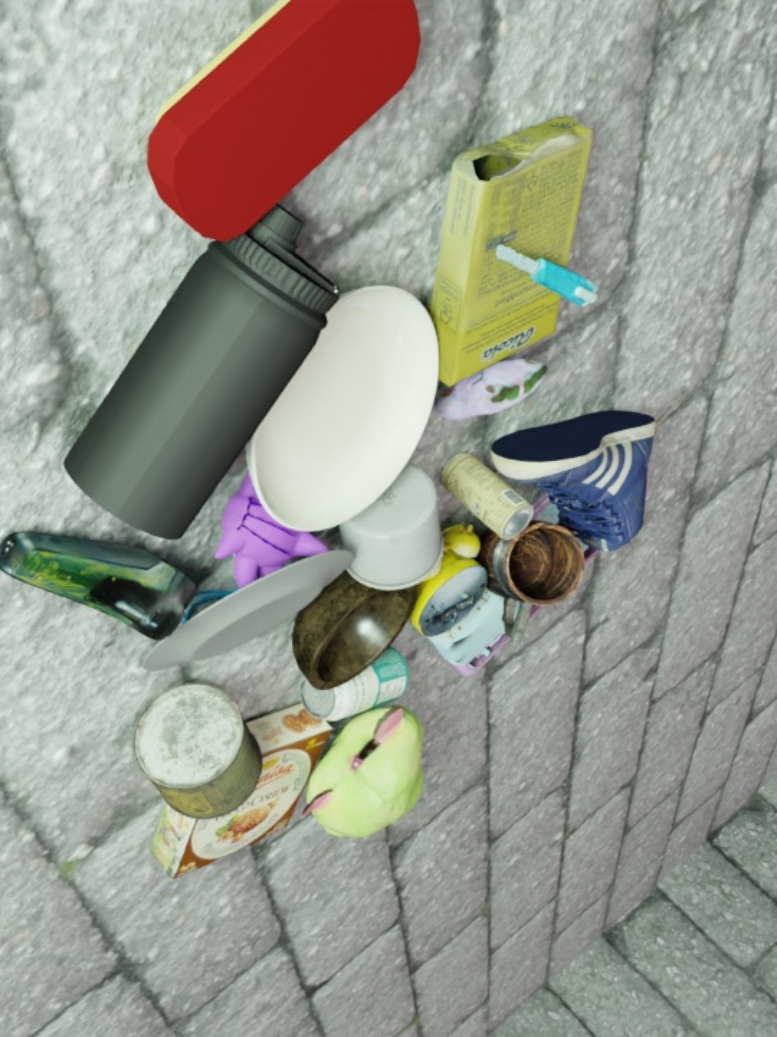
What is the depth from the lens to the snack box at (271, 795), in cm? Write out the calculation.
Opposite edges: (321, 720), (168, 874)
Actual size parallel to the image plane: about 19.9 cm
Size in pixels = sqrt((321 - 168)^2 + (874 - 720)^2) = 217 px
Focal length: about 1320 px
Distance from the camera = focal length * actual size / size in pixels = 1320 * 19.9 / 217 = 121.1 cm
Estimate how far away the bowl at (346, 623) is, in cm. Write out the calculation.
Opposite edges: (311, 685), (411, 587)
Actual size parallel to the image plane: about 11.8 cm
Size in pixels = sqrt((411 - 311)^2 + (685 - 587)^2) = 140 px
Distance from the camera = focal length * actual size / size in pixels = 1320 * 11.8 / 140 = 111.3 cm
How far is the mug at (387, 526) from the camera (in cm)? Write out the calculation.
Opposite edges: (408, 466), (408, 588)
Actual size parallel to the image plane: about 9.7 cm
Size in pixels = 588 - 466 = 122 px
Distance from the camera = focal length * actual size / size in pixels = 1320 * 9.7 / 122 = 105.0 cm
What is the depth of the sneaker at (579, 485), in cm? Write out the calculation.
Opposite edges: (490, 453), (651, 453)
Actual size parallel to the image plane: about 14.6 cm
Size in pixels = 651 - 490 = 161 px
Distance from the camera = focal length * actual size / size in pixels = 1320 * 14.6 / 161 = 119.7 cm
